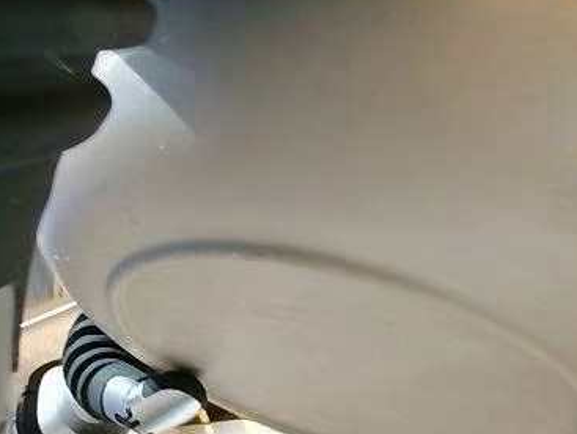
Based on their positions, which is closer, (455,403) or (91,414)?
(455,403)

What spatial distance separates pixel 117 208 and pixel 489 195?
3.43 inches

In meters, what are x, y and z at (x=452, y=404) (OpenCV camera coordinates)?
(0.052, 0.061, 0.168)

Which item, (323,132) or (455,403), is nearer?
(323,132)

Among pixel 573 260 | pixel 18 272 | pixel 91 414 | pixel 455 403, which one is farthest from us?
pixel 91 414

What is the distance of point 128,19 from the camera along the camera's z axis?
61 mm

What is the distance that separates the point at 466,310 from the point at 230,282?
0.191ft

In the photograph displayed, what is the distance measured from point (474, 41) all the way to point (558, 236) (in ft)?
0.142

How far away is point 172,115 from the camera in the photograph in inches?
3.93

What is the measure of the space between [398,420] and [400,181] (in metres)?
0.123

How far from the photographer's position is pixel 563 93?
93mm

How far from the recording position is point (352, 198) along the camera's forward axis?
102 mm

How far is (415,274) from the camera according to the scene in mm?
112

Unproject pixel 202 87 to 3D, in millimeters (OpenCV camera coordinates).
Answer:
(-16, -24, 92)

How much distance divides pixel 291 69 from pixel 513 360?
9.4 cm

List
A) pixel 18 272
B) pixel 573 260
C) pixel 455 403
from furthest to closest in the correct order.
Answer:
pixel 455 403, pixel 573 260, pixel 18 272

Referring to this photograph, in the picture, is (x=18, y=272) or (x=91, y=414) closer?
(x=18, y=272)

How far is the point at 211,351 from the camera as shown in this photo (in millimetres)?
187

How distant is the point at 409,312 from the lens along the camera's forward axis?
0.127 metres

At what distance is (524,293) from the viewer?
4.37 inches

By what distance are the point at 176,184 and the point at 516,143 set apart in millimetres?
68

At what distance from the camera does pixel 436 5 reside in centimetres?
8.1

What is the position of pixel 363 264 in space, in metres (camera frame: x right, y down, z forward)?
(0.016, 0.011, 0.112)
